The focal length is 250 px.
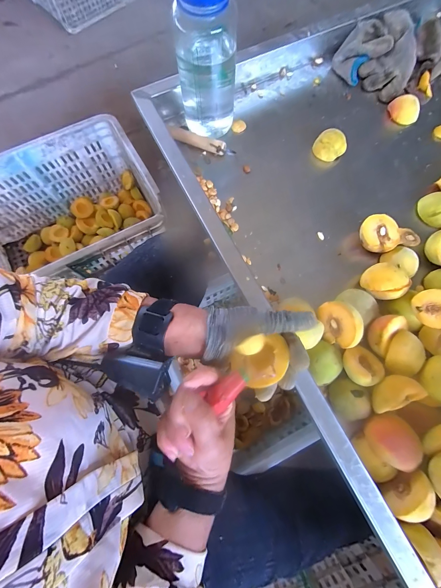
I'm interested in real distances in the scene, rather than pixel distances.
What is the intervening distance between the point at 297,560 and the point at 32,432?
428 millimetres

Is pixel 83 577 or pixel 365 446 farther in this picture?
pixel 365 446

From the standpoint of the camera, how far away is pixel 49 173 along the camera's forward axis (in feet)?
2.342

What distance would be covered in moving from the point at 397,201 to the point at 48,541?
2.038 ft

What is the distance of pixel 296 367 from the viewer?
0.253 metres

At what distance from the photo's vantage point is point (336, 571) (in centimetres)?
56.7

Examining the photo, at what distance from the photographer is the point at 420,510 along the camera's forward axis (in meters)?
0.284

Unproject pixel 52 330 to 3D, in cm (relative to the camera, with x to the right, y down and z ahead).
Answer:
(-17.6, 3.8, 26.3)

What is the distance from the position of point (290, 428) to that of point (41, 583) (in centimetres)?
46.0

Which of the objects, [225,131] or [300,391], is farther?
[225,131]

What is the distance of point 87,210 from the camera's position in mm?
812

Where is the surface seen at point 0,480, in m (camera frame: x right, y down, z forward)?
(-0.134, 0.113, 0.153)

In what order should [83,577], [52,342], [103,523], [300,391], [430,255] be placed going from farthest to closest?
[430,255]
[300,391]
[52,342]
[103,523]
[83,577]

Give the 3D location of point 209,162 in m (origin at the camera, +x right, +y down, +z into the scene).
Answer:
(-0.020, -0.249, 0.477)

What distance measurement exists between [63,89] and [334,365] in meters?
1.457

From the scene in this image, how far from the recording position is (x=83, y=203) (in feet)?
2.650

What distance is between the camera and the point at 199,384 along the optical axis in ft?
0.793

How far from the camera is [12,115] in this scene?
3.380ft

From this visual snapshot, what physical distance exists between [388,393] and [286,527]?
0.252 metres

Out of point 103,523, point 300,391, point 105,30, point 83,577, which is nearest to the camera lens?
point 83,577

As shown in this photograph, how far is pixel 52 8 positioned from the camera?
111.1cm

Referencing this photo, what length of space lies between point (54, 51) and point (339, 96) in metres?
1.278

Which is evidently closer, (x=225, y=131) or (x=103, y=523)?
(x=103, y=523)
